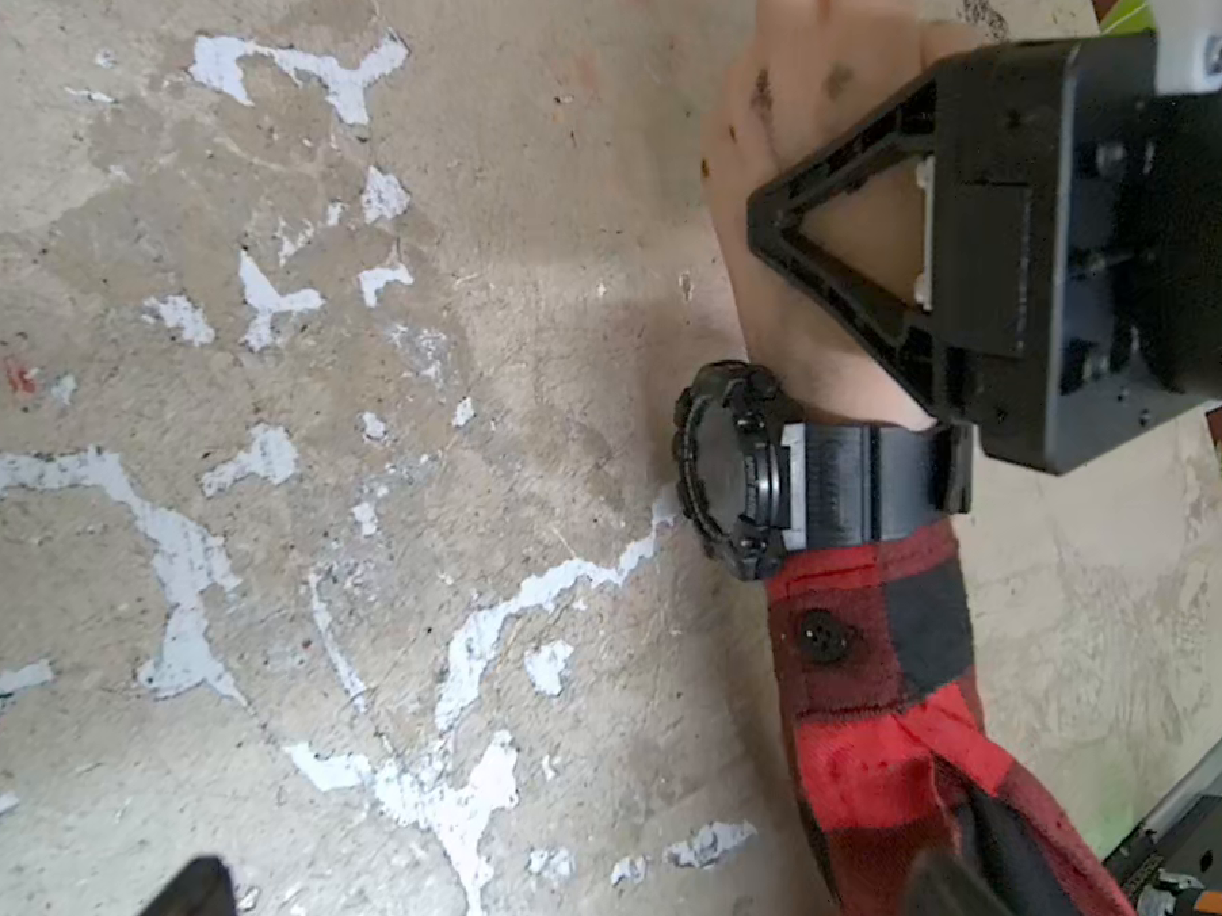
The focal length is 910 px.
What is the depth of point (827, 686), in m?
0.239
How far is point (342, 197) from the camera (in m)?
0.242
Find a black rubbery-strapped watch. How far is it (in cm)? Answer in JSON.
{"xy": [786, 483], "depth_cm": 23.8}
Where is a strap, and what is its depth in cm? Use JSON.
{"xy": [885, 483], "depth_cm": 23.7}
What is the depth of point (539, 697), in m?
0.248
